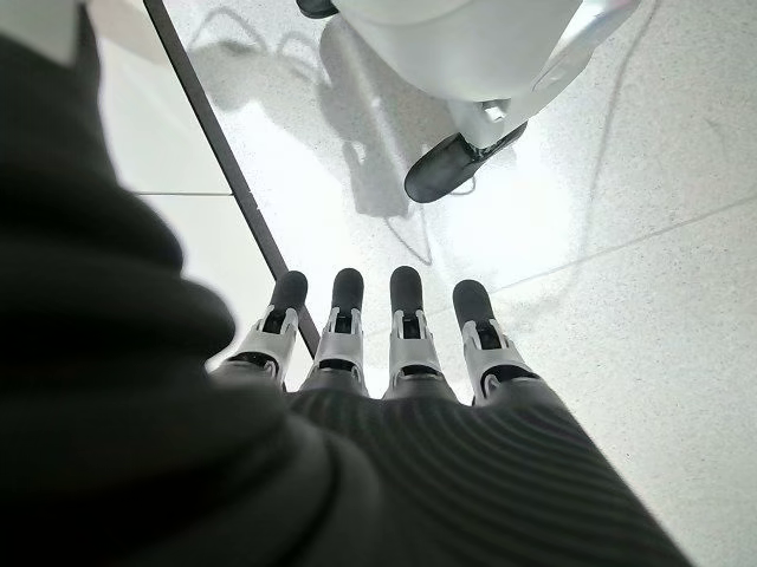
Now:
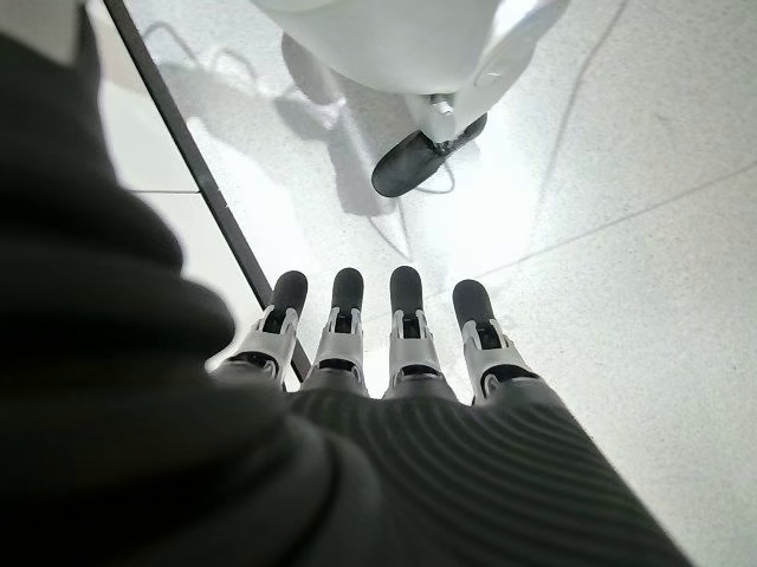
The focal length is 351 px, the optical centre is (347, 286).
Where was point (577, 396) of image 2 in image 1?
[613, 411]
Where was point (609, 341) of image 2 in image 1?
[650, 356]
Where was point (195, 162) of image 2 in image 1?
[228, 164]
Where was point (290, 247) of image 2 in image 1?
[320, 250]
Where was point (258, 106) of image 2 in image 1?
[291, 109]
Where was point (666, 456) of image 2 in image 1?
[704, 477]
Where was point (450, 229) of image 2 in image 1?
[483, 235]
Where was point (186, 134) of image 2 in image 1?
[219, 135]
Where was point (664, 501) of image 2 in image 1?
[699, 523]
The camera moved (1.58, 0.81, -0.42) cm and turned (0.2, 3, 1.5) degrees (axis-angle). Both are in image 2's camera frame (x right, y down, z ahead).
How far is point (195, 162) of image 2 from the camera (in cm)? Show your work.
Match in image 1: (228, 164)
Lens distortion: small
With the camera's turn undone = (228, 164) rotated by (-0.2, -3, -1.5) degrees = (204, 166)
Parallax in x = 204 − 195 = 9 px, too small to triangulate
Depth by eye ≈ 54.3 cm
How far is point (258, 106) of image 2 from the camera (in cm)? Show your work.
Match in image 1: (291, 109)
Lens distortion: small
With the camera's turn undone = (291, 109) rotated by (-0.2, -3, -1.5) degrees = (267, 111)
Parallax in x = 267 − 258 = 9 px, too small to triangulate
Depth by eye ≈ 55.2 cm
